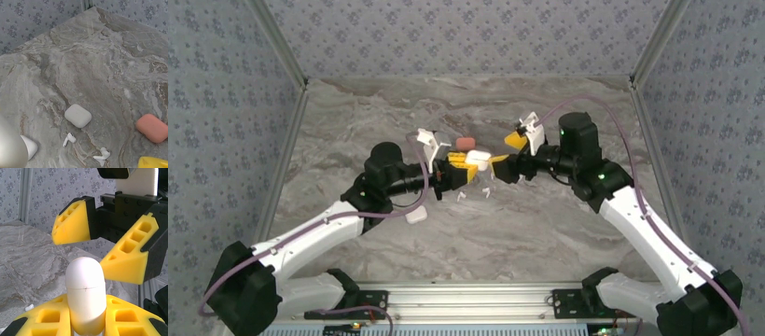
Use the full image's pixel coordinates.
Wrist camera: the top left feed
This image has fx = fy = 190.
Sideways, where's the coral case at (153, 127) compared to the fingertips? 17.5 cm to the right
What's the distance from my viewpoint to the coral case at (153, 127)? 36.5 cm
